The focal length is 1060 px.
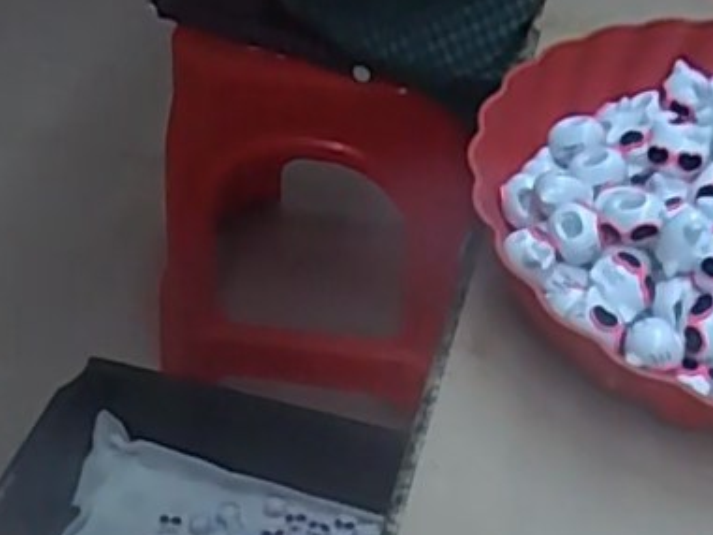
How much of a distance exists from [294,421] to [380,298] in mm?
628

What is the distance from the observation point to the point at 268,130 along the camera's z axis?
104.4cm

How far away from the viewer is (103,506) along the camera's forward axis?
118.0 centimetres

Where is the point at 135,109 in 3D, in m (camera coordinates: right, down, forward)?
(-0.254, -0.181, 1.247)

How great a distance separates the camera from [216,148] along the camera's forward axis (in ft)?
3.728

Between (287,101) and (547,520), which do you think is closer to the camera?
(547,520)

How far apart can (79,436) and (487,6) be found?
24.92 inches

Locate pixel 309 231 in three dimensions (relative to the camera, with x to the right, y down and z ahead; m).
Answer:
(-0.073, -0.056, 1.668)

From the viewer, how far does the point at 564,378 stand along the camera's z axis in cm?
40.7

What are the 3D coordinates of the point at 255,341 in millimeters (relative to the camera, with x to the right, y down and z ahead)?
(-112, 83, 1182)

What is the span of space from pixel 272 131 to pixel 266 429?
12.40 inches

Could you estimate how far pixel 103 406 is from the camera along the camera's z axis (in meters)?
1.145

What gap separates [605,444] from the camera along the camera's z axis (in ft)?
1.293

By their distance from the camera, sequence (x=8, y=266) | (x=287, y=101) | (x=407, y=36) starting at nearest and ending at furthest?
(x=407, y=36), (x=287, y=101), (x=8, y=266)

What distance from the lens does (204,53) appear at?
103.6 cm

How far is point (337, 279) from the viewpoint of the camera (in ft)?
5.635

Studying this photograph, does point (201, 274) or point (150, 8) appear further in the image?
point (201, 274)

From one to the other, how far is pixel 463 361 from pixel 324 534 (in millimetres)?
756

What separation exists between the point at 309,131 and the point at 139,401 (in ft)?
1.146

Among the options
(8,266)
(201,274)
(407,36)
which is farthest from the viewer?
(8,266)

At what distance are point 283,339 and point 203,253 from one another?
5.06 inches

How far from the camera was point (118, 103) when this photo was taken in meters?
1.264

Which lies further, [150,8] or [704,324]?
[150,8]
